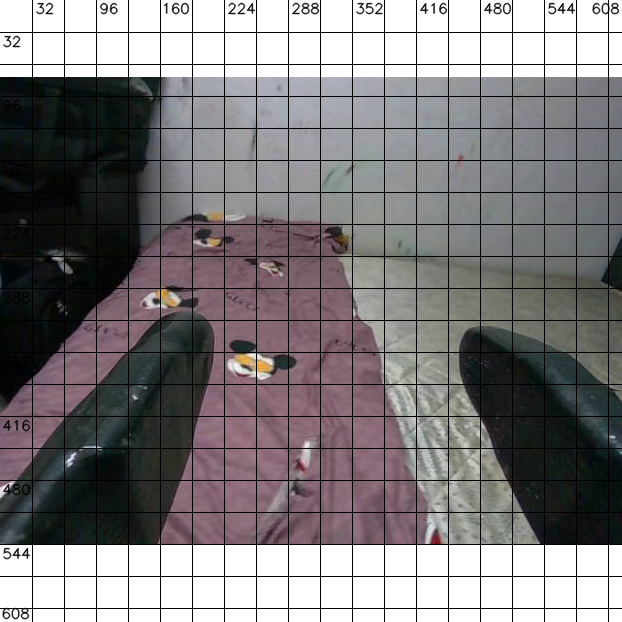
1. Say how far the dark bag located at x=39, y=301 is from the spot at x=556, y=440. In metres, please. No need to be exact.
1.23 m
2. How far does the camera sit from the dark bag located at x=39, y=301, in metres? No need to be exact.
1.04 m
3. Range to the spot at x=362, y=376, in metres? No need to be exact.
0.77 m
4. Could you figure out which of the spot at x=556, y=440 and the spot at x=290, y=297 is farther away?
the spot at x=290, y=297
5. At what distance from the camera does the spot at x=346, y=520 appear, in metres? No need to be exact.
0.43 m
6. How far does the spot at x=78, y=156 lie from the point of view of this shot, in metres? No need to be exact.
1.00 m
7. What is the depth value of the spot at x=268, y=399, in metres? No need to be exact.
0.69 m
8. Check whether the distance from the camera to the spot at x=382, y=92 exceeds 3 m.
no
